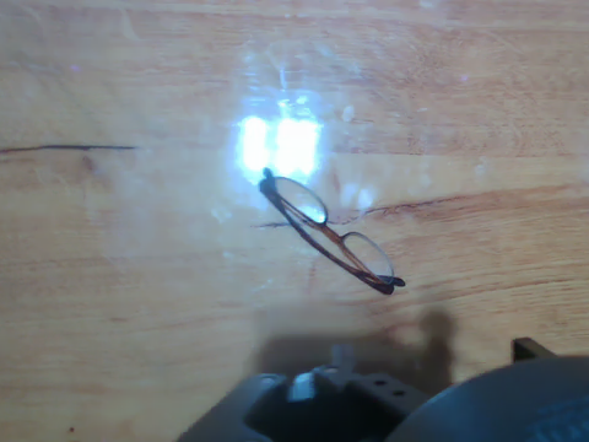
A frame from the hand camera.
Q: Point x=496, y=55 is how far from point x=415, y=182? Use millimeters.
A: 120 mm
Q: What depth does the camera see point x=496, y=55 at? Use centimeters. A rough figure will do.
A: 43 cm
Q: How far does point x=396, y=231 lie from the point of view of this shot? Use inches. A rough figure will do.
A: 17 in
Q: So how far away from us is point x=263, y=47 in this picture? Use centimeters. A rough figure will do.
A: 43 cm
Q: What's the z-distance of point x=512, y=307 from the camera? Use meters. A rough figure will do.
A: 0.43 m
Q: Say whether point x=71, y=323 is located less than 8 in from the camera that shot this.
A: No
